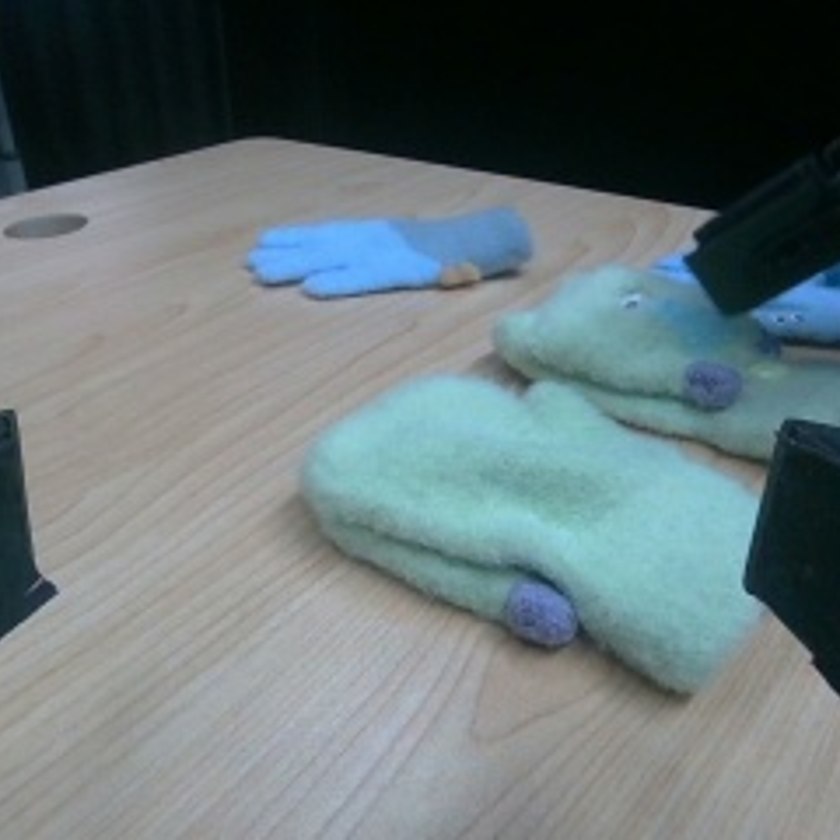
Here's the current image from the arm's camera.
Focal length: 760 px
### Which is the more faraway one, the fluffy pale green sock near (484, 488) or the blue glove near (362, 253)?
the blue glove

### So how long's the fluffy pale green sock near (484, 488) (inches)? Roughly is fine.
approx. 4 in

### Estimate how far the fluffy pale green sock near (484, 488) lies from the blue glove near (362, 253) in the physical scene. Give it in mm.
approx. 201 mm

